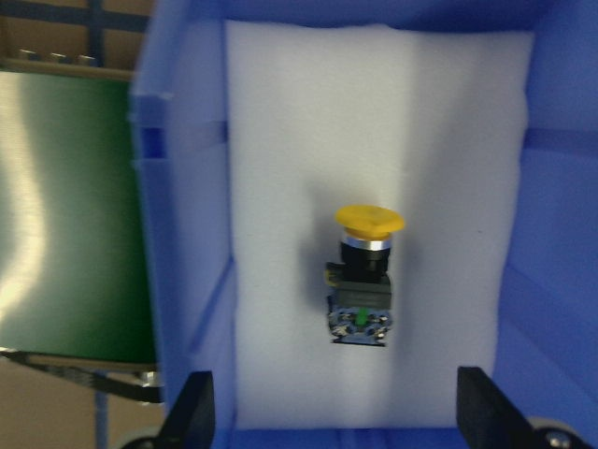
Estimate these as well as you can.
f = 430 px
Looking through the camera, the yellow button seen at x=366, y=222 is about 26.4cm away.
